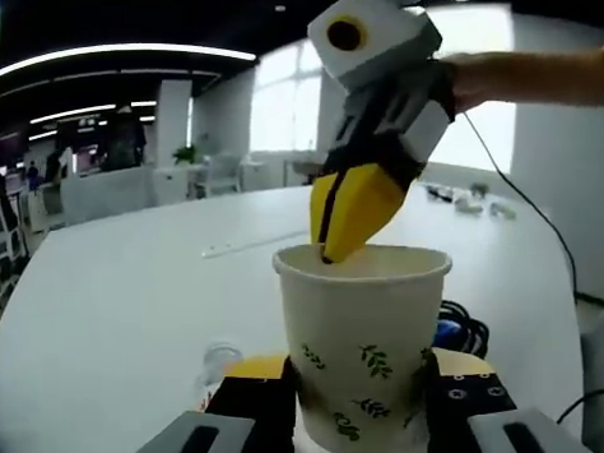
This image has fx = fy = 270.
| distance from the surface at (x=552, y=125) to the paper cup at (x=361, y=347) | 2497 mm |
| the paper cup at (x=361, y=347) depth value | 77 mm |
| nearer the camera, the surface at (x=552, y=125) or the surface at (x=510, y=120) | the surface at (x=552, y=125) |
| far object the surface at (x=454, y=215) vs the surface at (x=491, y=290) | the surface at (x=454, y=215) |
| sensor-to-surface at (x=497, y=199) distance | 1350 mm |
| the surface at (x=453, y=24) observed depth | 1776 mm |
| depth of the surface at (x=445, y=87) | 126 mm |
